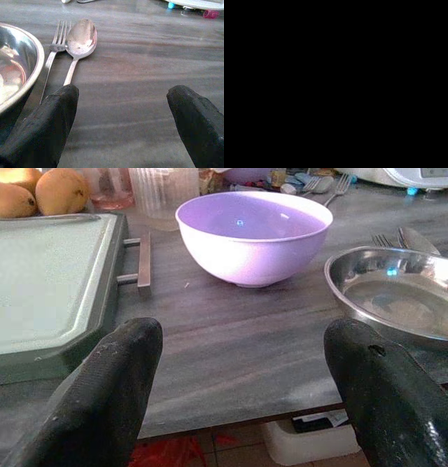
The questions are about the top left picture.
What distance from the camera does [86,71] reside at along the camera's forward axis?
0.515ft

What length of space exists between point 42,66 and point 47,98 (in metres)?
0.055

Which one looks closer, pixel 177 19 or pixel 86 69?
pixel 86 69

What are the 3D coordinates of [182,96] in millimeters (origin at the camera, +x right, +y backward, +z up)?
(42, -84, -9)

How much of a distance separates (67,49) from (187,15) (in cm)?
34.3

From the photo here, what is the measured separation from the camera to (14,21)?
0.211 metres

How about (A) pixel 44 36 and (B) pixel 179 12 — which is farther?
(B) pixel 179 12

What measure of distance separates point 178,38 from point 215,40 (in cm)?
8.1

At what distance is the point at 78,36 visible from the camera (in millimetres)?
177

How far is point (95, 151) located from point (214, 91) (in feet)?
0.494

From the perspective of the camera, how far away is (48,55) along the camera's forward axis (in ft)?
0.527

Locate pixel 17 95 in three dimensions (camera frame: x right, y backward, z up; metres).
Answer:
(-0.064, -0.096, -0.009)

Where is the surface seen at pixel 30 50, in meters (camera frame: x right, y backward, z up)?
(-0.079, -0.138, 0.031)

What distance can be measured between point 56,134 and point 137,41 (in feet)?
0.624

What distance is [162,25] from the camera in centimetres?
28.5

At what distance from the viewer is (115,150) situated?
0.336 feet

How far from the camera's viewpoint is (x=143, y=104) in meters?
0.135

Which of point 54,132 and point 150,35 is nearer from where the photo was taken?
point 54,132

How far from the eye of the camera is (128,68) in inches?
6.69

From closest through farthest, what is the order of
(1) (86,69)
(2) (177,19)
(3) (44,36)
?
(1) (86,69) → (3) (44,36) → (2) (177,19)

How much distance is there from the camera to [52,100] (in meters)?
0.072

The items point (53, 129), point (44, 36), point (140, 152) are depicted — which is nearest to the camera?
point (53, 129)

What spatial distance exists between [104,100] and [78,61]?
62 millimetres
